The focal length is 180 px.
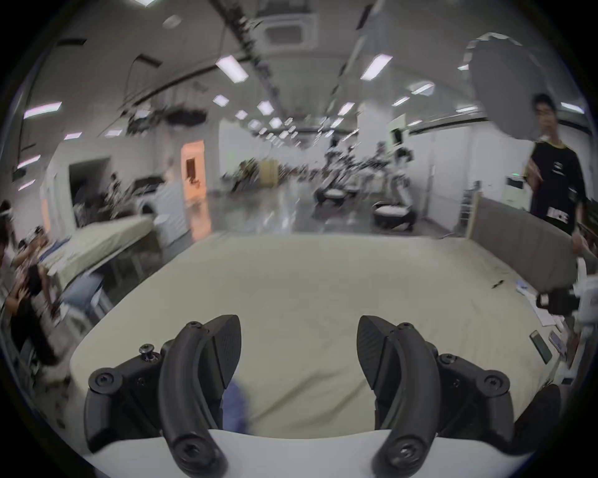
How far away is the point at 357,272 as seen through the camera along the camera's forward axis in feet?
2.237

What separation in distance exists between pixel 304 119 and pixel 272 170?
9.513 feet

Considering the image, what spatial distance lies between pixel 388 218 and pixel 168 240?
318.1cm

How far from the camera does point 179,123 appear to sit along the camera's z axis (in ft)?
15.348

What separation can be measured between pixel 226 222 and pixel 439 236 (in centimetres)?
372.4

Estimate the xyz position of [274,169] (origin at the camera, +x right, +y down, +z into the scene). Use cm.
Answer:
(-107.9, -310.0, 736.8)

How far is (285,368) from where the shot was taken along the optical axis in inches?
12.64

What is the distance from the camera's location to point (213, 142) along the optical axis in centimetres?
586.2

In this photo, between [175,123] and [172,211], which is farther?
[175,123]

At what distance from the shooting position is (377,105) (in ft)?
14.850

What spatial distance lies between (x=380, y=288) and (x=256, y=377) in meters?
0.485

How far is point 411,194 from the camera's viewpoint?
353.2 cm

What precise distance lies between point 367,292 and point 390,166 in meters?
2.210

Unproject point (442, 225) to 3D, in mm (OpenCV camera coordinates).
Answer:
(2568, -266, 2492)

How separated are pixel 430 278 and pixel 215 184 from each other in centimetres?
757.2

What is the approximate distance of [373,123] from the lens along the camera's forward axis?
190.20 inches

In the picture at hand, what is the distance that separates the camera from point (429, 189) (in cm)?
284.9

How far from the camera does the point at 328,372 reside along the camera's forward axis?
1.018 ft

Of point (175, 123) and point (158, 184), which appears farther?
point (175, 123)

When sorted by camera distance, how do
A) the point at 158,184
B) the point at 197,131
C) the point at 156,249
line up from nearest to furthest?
the point at 156,249
the point at 158,184
the point at 197,131

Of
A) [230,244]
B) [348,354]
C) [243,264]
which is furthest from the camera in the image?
[230,244]

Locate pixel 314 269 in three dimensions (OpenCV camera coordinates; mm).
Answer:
(63, 122, 716)

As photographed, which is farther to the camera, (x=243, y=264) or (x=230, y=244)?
(x=230, y=244)
